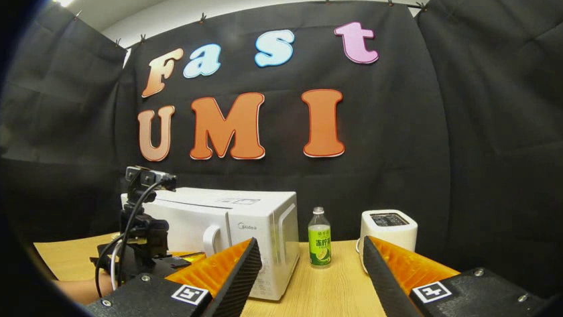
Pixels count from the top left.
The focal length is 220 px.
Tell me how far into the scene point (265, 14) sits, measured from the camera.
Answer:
89.7 centimetres.
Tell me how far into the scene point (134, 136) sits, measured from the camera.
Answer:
97.8 centimetres.
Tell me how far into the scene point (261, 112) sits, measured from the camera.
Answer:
86.0 centimetres.
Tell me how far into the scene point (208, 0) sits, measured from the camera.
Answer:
108.7 centimetres.
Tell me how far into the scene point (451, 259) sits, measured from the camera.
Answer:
59.8 centimetres.
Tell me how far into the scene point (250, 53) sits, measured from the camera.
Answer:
88.9 centimetres.
